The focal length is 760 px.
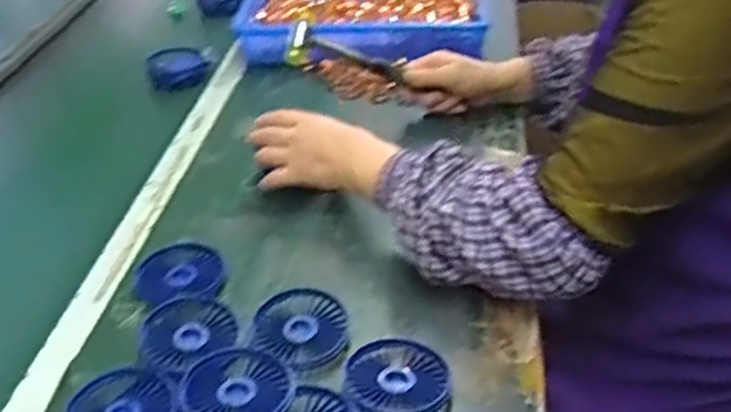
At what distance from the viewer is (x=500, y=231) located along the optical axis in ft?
2.07

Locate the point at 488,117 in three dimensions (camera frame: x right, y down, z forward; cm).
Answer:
(15.4, -11.1, 97.2)

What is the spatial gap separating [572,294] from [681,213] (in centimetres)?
11.6

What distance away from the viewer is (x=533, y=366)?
2.058 feet

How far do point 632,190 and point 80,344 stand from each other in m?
0.48

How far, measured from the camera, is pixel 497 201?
63.4 centimetres

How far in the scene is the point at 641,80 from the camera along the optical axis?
22.97 inches

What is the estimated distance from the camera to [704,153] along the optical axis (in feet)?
2.00

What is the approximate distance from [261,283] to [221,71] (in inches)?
19.30

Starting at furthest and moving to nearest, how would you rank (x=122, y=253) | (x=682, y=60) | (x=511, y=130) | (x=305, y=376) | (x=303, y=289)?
(x=511, y=130)
(x=122, y=253)
(x=303, y=289)
(x=305, y=376)
(x=682, y=60)

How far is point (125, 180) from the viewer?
3.401ft

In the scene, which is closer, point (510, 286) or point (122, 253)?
point (510, 286)

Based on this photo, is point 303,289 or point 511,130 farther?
point 511,130

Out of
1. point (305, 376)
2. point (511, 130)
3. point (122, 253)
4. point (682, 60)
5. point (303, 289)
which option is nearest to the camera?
point (682, 60)

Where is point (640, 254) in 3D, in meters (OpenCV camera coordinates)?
(0.245, 0.044, 0.689)

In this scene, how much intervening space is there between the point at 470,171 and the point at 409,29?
1.429 feet

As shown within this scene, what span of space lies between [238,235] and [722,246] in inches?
17.86

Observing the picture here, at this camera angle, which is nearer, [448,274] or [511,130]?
[448,274]

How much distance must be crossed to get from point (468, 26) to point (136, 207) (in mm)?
510

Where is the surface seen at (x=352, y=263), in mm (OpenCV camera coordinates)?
(-13, 57, 740)

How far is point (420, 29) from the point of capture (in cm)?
104.4

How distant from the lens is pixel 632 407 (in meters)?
0.76

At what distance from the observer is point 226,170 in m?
0.89
